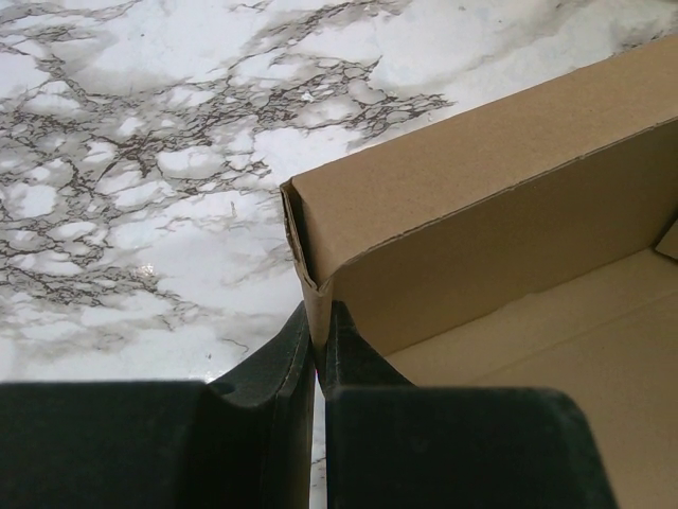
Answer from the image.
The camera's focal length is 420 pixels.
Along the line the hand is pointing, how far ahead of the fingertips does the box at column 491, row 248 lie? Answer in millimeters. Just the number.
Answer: 40
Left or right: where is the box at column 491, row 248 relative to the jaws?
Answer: right
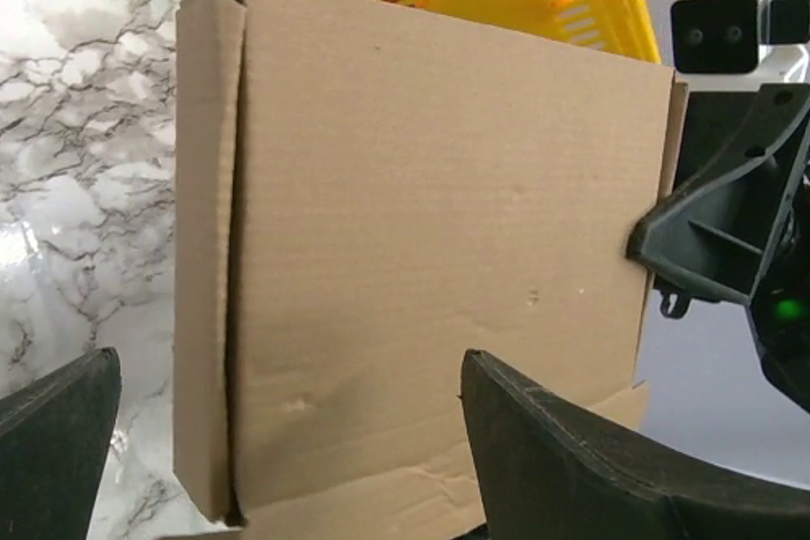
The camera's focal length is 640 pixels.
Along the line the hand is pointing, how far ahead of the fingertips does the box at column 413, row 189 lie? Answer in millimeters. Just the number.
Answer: 49
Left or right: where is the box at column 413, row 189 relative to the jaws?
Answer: right
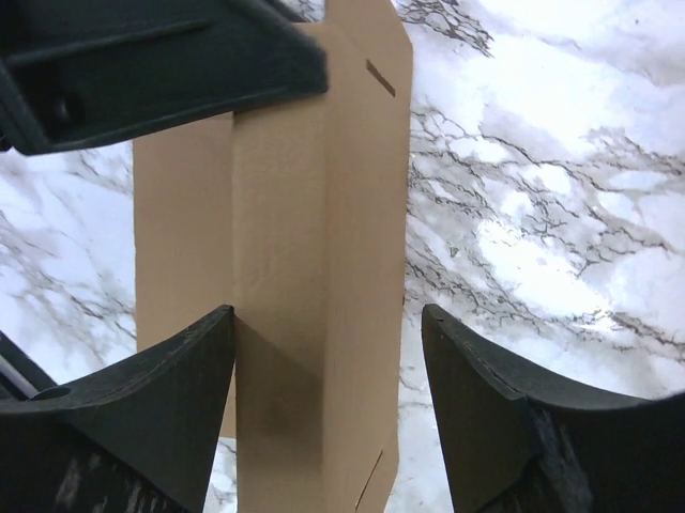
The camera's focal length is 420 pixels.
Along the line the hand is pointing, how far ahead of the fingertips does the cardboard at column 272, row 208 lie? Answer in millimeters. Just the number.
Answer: 16
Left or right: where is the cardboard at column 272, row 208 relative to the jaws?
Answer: left
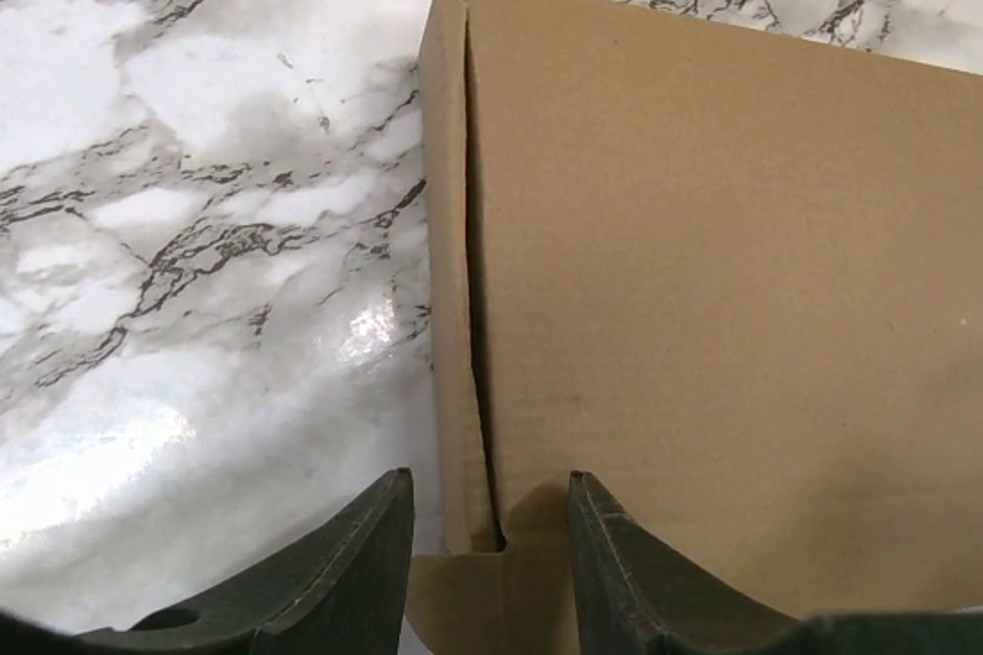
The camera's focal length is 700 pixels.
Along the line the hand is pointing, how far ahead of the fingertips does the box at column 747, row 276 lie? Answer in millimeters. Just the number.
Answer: 57
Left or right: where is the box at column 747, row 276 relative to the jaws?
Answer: right
